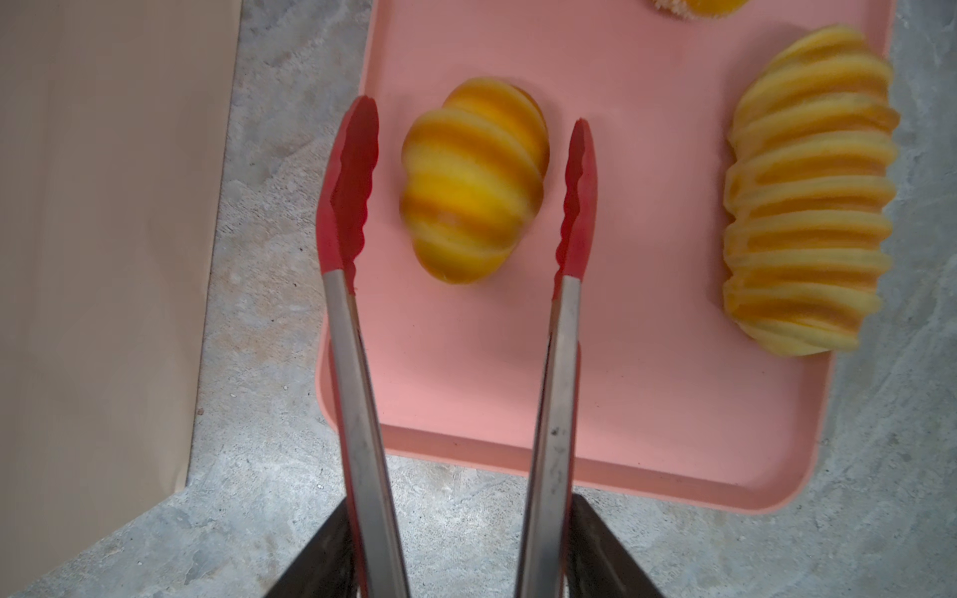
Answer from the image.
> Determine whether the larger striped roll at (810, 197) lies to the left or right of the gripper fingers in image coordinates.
right
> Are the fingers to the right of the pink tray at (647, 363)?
no
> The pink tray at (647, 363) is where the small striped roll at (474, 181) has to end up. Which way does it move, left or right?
right
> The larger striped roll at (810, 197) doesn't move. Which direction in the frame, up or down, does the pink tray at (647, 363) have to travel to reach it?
up
